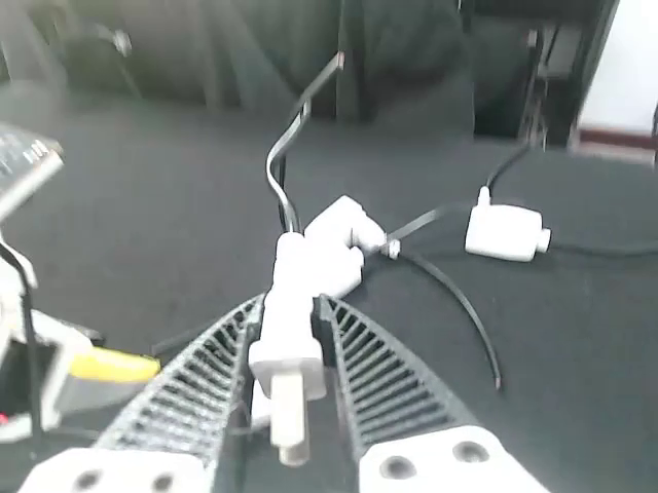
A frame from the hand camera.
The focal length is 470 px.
Of the pair the point at [637, 423] and the white plug at [287, 353], the one farther out is the point at [637, 423].
As the crow flies, the point at [574, 448] to the white plug at [287, 353] is 20.7 cm.
The point at [494, 391] appears at a camera distance of 26.8 cm.
The photo places the point at [588, 34] at a depth of 126.1 cm.
Given the point at [202, 407] and the point at [574, 448], the farther one from the lens is the point at [574, 448].
From the viewpoint of this photo, the point at [283, 406] is 10.8 cm away.
The point at [412, 159] is at a depth of 43.9 cm.
